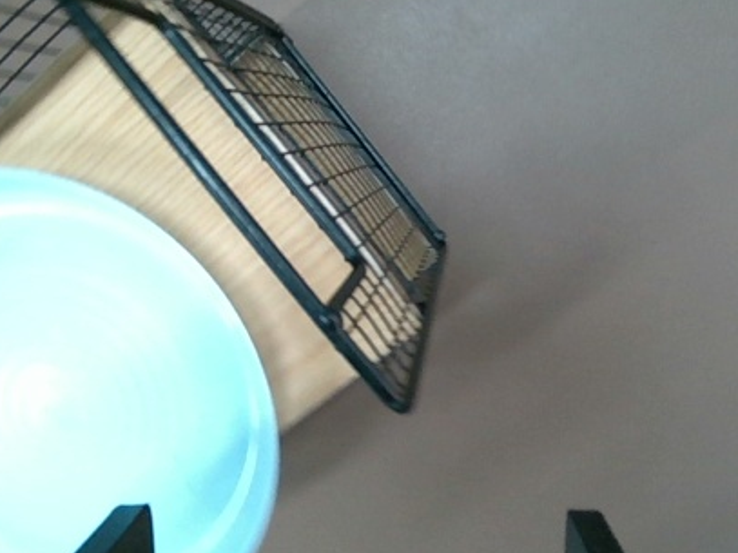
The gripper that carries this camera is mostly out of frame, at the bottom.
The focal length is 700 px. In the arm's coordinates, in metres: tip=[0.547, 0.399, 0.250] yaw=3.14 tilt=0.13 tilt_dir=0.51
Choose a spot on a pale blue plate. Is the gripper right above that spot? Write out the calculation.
Pale blue plate: pixel (42, 368)
Where the gripper would land: (436, 298)
Gap right in the picture ~ -0.131 m
Gap up in the picture ~ 0.011 m (measured in the arm's xy plane; from this camera angle, the point appears below the landing spot)
Picture right, in the arm's axes = (cos(yaw), sin(yaw)) = (cos(3.14), sin(3.14)) = (-1.000, 0.002)
Picture up, in the arm's axes = (-sin(yaw), cos(yaw)) = (-0.002, -1.000)
Move = gap right * picture right + gap up * picture up = -0.131 * (-1.000, 0.002) + 0.011 * (-0.002, -1.000) = (0.131, -0.011) m
New position = tip + move = (0.547, 0.399) + (0.131, -0.011) = (0.678, 0.388) m
Length of the move = sqrt(0.131**2 + (-0.011)**2) = 0.131 m
Lined up (within 0.02 m)? 0.131 >= 0.02, so no
